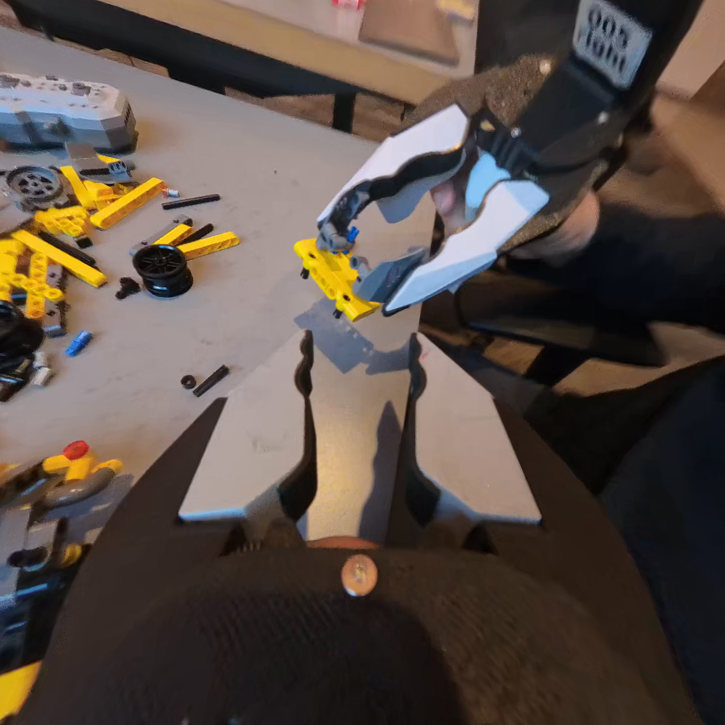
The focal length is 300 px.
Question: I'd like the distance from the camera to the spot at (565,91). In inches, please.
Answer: About 6.4 in

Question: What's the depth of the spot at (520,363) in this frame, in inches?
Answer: About 44.6 in

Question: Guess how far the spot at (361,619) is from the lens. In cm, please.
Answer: About 4.5 cm

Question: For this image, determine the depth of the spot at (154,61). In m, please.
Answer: About 0.402 m

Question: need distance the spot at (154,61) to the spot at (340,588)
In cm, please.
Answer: About 62.2 cm

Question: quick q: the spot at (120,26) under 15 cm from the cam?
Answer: No

